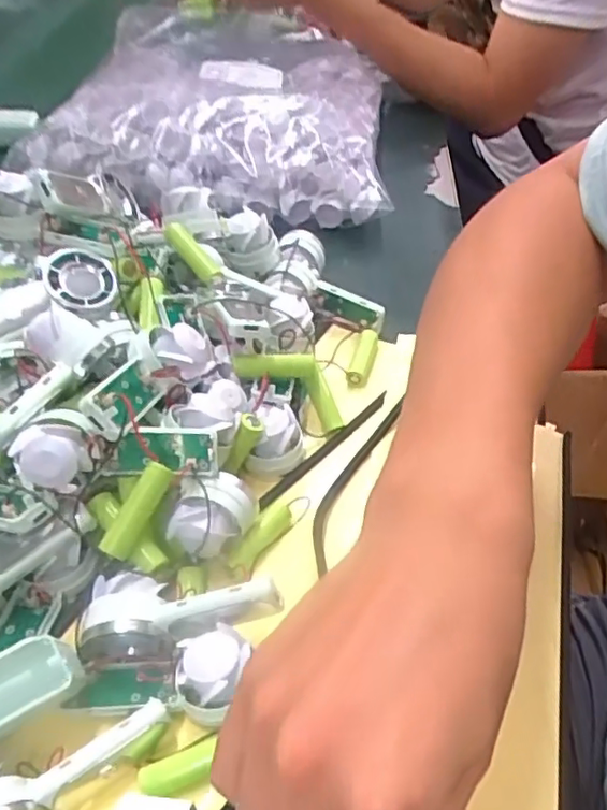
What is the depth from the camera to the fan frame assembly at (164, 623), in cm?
31.4
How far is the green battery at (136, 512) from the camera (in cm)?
32.5
